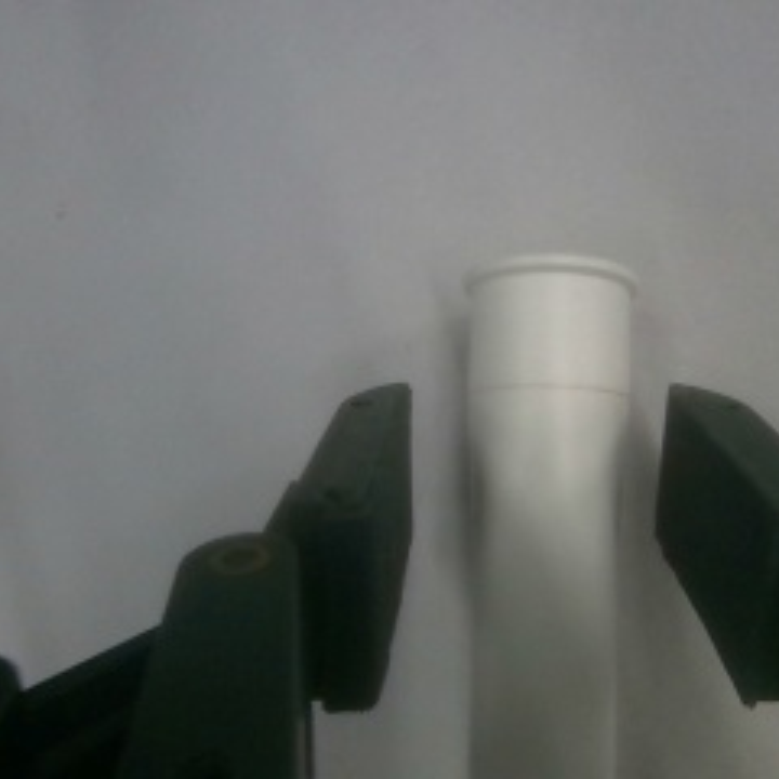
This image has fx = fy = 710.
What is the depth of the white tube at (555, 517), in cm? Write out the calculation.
Physical span: about 1.9 cm
Opposite edges: (478, 517), (615, 517)
Span in pixels = 615 - 478 = 137 px
Depth = focal length * physical span / span in pixels = 710 * 1.9 / 137 = 9.8 cm
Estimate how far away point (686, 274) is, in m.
0.124
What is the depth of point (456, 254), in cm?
12.8
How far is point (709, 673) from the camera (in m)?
0.112
